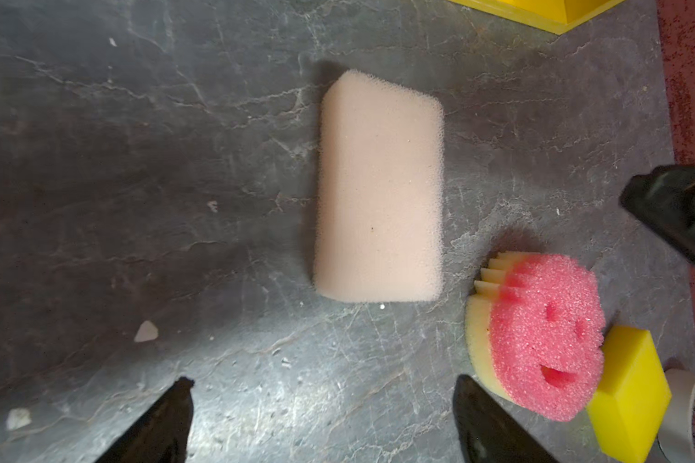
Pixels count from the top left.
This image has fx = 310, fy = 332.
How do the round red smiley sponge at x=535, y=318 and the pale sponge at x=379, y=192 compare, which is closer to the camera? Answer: the pale sponge
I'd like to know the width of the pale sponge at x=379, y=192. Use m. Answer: approximately 0.07 m
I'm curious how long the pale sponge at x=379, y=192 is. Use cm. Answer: approximately 11 cm
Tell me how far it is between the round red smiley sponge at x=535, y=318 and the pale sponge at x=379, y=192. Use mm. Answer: approximately 130 mm
